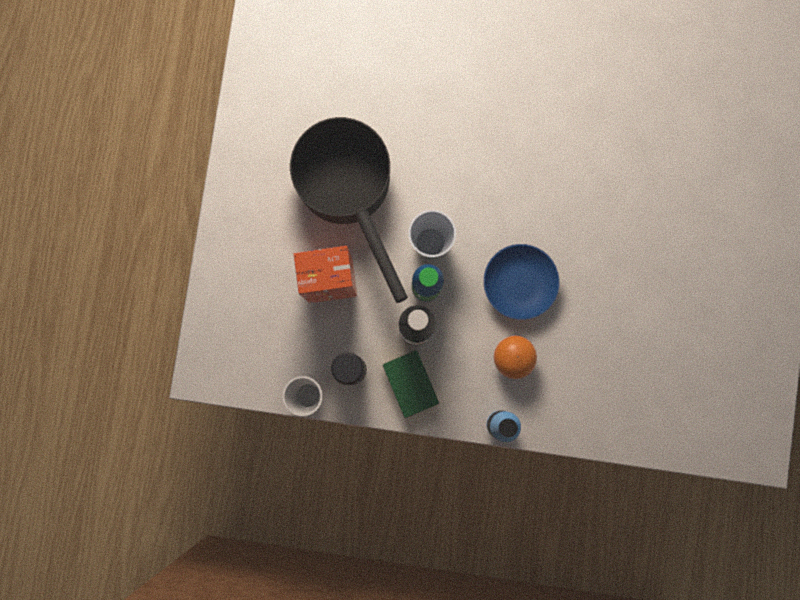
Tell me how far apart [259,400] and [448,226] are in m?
0.446

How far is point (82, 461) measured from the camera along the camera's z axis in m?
2.294

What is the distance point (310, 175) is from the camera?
1.692 meters

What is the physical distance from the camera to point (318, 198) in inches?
66.45

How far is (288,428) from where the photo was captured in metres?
2.300

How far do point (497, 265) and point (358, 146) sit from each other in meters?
0.326

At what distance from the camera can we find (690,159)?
1.697m

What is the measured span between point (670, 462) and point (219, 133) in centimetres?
98.2

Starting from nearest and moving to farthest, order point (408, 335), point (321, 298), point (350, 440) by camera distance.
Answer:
point (408, 335), point (321, 298), point (350, 440)

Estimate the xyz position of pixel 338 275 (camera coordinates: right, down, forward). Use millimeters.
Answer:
(-97, -39, 1504)

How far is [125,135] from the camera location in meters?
2.365

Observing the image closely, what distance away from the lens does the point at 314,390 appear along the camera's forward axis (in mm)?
1658

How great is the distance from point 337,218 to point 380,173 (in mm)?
133

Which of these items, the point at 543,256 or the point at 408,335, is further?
the point at 543,256

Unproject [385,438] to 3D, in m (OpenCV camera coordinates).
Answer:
(-0.035, 0.334, 2.297)

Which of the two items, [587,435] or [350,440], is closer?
[587,435]

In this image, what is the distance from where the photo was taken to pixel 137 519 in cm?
228.2
